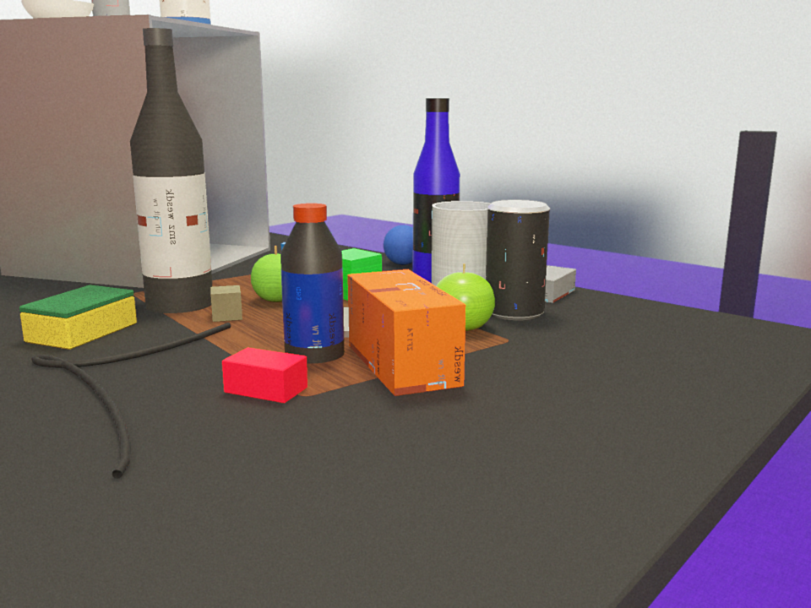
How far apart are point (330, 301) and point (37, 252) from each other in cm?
52.2

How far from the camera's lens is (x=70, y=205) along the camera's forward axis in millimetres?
951

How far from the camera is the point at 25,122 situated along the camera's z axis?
0.939 metres

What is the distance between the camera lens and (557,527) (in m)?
0.426

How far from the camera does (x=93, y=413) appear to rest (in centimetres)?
57.8

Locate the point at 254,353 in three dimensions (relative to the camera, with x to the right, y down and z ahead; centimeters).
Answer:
(-12.5, 4.1, 62.6)

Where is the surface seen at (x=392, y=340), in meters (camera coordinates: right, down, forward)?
(-0.010, 0.029, 0.601)

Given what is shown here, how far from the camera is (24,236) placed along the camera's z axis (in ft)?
3.235

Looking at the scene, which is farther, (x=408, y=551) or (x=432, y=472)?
(x=432, y=472)

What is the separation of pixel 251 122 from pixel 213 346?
0.507 metres

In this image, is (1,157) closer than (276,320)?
No

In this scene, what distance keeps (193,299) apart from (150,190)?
0.417ft

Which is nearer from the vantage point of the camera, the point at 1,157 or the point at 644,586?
the point at 644,586

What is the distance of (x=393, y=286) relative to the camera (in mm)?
665

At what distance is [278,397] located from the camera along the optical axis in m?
0.596

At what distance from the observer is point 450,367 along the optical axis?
0.621 meters

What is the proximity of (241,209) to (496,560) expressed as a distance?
34.51 inches

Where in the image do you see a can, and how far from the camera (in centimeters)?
[517, 257], 79.3 centimeters
